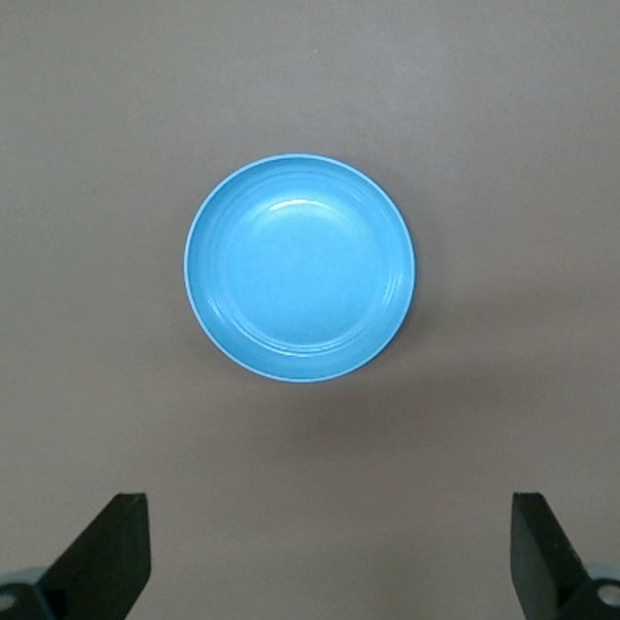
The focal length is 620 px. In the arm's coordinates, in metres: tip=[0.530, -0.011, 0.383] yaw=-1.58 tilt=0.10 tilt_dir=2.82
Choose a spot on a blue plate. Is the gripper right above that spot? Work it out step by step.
Blue plate: pixel (297, 259)
Where the gripper would land: (372, 264)
Error right in the picture: about -0.067 m
Error up in the picture: about 0.005 m
Picture right, in the arm's axes = (cos(yaw), sin(yaw)) = (cos(-1.58), sin(-1.58)) = (-0.009, -1.000)
Picture up, in the arm's axes = (-sin(yaw), cos(yaw)) = (1.000, -0.009)
Move = error right * picture right + error up * picture up = -0.067 * (-0.009, -1.000) + 0.005 * (1.000, -0.009) = (0.006, 0.067) m
Target = tip + move = (0.530, -0.011) + (0.006, 0.067) = (0.536, 0.056) m
Length of the move = sqrt(0.006^2 + 0.067^2) = 0.067 m
Lined up (within 0.02 m)? 0.067 >= 0.02, so no
